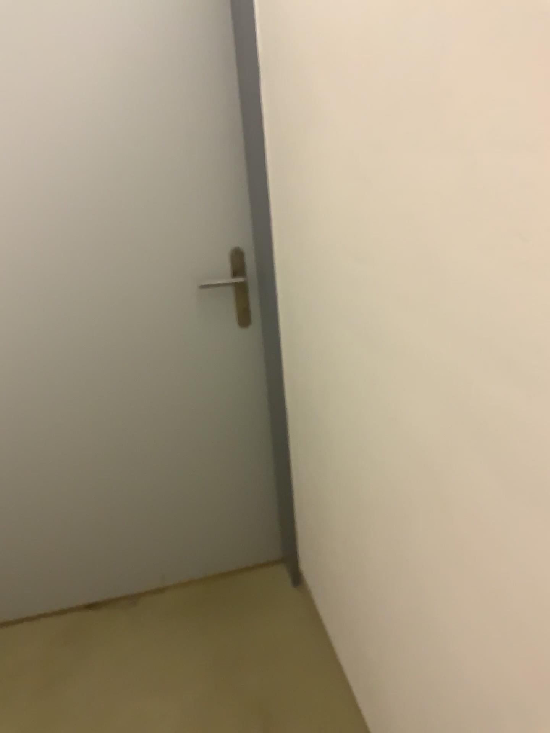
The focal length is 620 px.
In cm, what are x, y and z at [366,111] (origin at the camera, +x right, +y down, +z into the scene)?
(14, -36, 91)

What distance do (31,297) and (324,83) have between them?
98 cm

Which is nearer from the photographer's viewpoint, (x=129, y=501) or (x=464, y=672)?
(x=464, y=672)

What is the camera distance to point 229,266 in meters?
1.72

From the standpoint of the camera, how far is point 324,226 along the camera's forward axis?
1.19 metres

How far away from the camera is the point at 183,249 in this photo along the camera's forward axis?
5.50ft

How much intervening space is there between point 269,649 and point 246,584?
29 cm

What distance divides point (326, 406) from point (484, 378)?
658 millimetres

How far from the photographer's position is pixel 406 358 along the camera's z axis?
0.90m

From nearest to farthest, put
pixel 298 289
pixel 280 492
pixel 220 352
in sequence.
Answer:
pixel 298 289 < pixel 220 352 < pixel 280 492

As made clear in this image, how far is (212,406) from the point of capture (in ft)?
6.13

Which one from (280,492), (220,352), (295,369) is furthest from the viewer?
(280,492)

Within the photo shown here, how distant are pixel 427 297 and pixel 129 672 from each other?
1475 mm

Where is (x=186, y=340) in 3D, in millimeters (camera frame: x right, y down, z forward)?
(-251, -51, 1772)

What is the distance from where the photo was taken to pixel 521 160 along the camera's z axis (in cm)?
57

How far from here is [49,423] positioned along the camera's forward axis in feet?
5.79

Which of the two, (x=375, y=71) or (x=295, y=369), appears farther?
(x=295, y=369)

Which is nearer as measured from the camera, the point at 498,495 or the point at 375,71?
the point at 498,495

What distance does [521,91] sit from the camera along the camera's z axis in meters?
0.56

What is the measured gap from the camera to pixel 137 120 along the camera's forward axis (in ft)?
5.04

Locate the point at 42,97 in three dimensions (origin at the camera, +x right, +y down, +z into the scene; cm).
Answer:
(-55, -62, 147)

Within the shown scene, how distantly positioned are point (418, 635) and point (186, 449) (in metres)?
1.02

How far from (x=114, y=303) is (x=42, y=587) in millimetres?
946
